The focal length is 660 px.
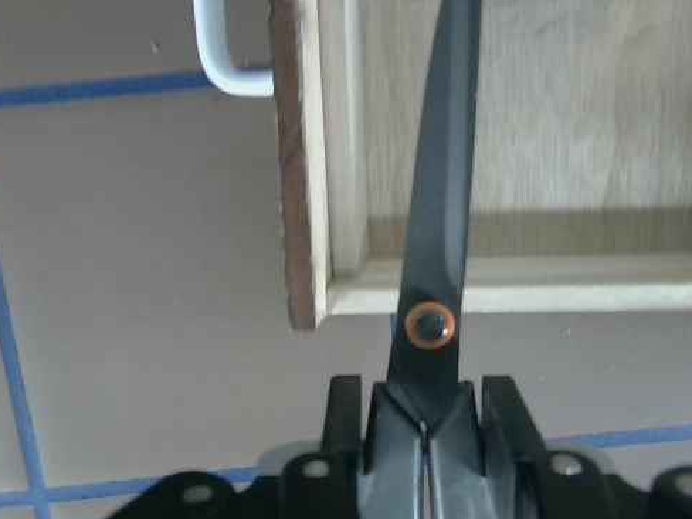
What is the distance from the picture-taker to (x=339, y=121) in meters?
0.242

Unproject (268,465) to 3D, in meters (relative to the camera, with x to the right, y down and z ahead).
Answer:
(-0.013, 0.035, 0.113)

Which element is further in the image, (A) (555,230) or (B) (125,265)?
(B) (125,265)

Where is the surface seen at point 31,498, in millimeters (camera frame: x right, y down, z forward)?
(-198, 151, 430)

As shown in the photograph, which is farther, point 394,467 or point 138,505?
point 394,467

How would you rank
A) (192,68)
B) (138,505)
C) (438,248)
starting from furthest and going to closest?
1. (192,68)
2. (438,248)
3. (138,505)

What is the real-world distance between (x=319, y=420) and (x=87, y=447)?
146 mm

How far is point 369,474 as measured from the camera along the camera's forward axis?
0.142 metres

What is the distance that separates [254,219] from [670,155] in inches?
8.91

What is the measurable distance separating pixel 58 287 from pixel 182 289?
0.073 metres

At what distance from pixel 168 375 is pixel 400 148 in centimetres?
22.2

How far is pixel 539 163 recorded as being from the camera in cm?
26.6

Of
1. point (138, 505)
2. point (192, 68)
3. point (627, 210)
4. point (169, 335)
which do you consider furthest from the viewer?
point (169, 335)

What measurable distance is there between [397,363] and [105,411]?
32.5 centimetres

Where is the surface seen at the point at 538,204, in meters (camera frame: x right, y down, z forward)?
(0.079, -0.023, 0.270)

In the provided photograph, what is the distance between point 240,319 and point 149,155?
0.359 ft

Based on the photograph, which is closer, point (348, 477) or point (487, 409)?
point (348, 477)

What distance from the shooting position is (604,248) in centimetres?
27.0

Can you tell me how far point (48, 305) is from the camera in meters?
0.404

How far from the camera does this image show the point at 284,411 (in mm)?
415

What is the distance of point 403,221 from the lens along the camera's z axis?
28.1cm

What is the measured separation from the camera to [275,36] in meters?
0.209

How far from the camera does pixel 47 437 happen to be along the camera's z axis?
1.382 ft
